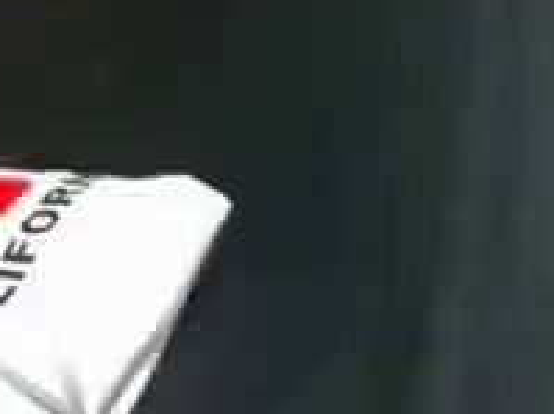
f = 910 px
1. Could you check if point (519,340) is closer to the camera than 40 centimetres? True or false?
True.
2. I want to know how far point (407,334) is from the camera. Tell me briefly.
Estimated at 24.6 centimetres.
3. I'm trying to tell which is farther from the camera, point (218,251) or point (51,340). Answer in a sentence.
Point (218,251) is the farther one.
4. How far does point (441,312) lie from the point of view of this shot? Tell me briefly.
25.2 centimetres or so.
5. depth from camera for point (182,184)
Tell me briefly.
Approximately 30.5 centimetres.
